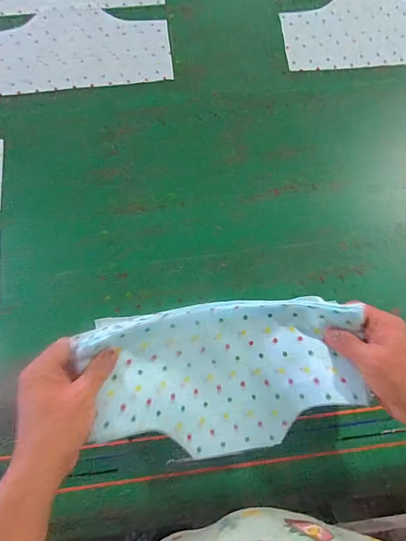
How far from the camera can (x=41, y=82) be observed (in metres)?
0.653

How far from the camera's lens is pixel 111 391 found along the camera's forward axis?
426 millimetres

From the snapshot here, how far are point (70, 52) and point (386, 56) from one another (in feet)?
1.758

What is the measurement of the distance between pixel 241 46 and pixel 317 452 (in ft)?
2.115

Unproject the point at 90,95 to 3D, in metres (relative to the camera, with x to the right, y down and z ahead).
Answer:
(-0.182, -0.281, 0.643)

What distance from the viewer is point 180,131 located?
611 mm

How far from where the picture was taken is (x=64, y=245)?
576 mm

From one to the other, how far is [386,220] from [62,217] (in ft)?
1.596

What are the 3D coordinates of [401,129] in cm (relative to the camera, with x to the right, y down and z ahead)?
(32.1, -22.8, 63.3)

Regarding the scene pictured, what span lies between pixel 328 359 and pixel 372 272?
0.661 ft

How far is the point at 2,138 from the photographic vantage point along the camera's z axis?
0.626 m

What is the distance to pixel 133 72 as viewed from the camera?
25.86 inches

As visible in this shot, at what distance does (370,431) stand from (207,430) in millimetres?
214

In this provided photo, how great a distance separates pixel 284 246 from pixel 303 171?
125 mm

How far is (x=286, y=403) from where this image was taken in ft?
1.473

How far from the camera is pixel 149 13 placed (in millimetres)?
696

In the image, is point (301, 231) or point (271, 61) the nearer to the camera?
point (301, 231)

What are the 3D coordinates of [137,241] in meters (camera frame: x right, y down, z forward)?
(-0.094, -0.041, 0.570)

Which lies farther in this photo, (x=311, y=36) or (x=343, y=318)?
(x=311, y=36)

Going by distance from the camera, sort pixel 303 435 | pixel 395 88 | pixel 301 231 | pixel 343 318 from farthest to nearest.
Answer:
pixel 395 88 > pixel 301 231 > pixel 303 435 > pixel 343 318

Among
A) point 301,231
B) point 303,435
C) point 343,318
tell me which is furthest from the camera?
point 301,231

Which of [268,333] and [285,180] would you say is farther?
[285,180]

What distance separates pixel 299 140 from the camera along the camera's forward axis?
62.3cm
